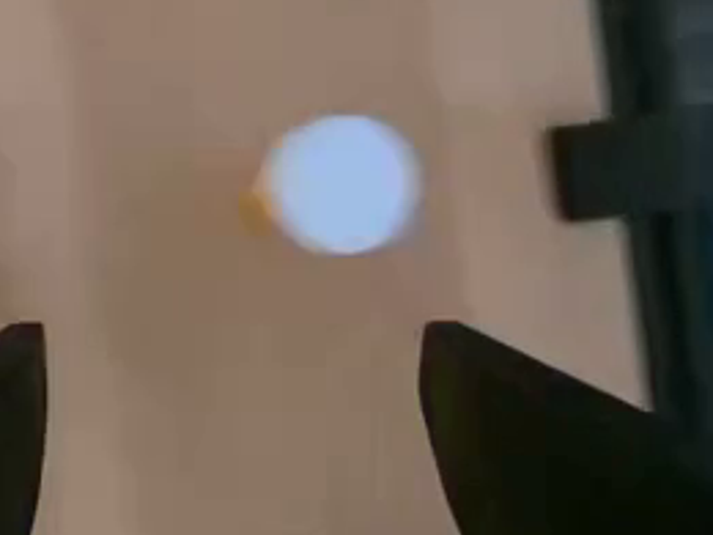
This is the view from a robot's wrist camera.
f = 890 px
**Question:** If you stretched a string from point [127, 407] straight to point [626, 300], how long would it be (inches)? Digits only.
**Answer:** 5.2

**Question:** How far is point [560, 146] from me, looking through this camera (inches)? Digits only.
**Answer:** 9.6

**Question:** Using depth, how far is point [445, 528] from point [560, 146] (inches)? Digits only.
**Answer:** 4.0

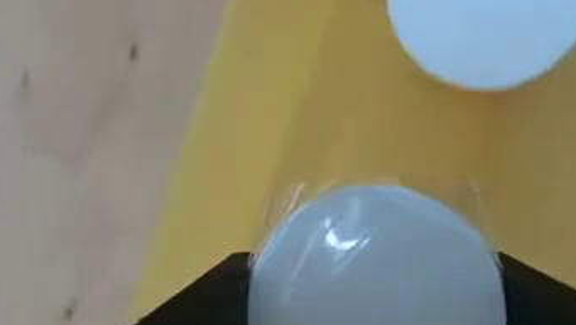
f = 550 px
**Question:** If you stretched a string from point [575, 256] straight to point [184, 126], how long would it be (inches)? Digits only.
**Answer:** 5.8

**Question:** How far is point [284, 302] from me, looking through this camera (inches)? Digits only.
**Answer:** 3.6

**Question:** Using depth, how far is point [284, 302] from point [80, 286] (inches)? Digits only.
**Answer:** 6.5

